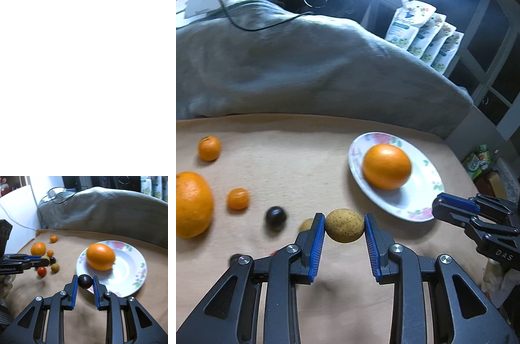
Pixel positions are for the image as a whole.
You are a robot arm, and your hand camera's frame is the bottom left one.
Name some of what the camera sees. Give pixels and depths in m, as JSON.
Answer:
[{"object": "plate", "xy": [137, 265], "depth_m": 0.174}]

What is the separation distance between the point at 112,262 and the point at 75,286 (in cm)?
11.4

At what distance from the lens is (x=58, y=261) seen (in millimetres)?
269

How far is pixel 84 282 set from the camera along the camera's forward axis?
0.11 metres

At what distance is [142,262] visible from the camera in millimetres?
165

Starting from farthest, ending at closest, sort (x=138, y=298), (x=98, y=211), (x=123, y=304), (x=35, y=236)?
(x=35, y=236)
(x=98, y=211)
(x=138, y=298)
(x=123, y=304)

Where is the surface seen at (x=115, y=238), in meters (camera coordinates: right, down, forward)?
(0.118, -0.077, 0.270)

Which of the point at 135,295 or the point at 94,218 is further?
the point at 94,218

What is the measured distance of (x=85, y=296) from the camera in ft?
0.56

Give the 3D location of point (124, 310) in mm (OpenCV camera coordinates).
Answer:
(42, 53, 63)

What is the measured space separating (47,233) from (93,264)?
0.39 metres

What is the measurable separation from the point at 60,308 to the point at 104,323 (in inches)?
4.88

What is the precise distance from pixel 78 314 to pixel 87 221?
299 millimetres

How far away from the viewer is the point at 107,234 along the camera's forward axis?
28.9 centimetres

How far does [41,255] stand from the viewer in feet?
0.98

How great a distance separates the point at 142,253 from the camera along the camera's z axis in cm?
21.2

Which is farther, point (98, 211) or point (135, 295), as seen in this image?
point (98, 211)

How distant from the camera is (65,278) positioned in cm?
21.7
